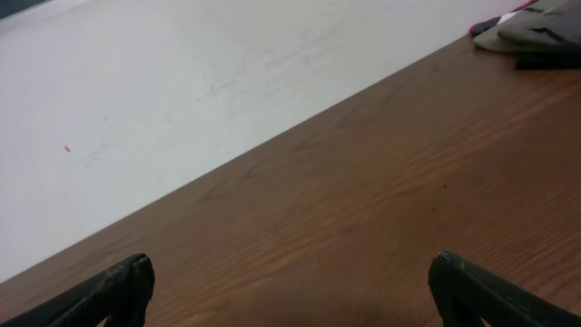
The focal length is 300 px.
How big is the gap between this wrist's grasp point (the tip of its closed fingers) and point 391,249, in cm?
22.8

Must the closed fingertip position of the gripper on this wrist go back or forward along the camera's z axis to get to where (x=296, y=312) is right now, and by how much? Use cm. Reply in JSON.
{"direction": "forward", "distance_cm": 18.1}

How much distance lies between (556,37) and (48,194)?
890 millimetres

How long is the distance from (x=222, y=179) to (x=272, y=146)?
0.391 feet

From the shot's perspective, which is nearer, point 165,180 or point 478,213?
point 478,213

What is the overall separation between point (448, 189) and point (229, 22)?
0.46 meters

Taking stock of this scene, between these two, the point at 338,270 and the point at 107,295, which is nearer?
the point at 107,295

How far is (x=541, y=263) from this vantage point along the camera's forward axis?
9.04 inches

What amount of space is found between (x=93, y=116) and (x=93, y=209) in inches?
7.32

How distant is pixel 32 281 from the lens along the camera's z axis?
527 mm

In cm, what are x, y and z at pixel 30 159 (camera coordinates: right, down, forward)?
(-46.0, -0.8, 51.1)

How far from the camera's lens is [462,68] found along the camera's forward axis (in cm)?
56.6

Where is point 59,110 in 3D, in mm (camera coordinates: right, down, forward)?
(-400, -92, 499)

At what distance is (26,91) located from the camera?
0.48 meters

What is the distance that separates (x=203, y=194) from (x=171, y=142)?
128mm

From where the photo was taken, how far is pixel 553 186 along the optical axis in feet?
0.92

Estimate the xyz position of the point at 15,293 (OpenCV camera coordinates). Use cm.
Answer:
(-48.5, 22.7, 51.1)

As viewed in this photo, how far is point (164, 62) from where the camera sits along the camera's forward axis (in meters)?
0.52

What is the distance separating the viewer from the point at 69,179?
1.775ft

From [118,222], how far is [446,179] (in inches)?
23.39

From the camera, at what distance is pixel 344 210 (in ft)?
1.21

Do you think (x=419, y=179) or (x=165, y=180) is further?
(x=165, y=180)

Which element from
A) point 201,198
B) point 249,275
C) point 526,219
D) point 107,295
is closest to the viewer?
point 107,295

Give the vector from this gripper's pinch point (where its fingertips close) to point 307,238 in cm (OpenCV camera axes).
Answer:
(1.8, 5.5, 25.6)

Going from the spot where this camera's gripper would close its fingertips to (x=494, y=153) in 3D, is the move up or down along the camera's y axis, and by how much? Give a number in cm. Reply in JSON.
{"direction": "up", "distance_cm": 4.7}

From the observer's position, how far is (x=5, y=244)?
21.61 inches

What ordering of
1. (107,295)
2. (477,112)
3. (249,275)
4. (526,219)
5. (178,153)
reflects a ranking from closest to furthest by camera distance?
(107,295)
(526,219)
(249,275)
(477,112)
(178,153)
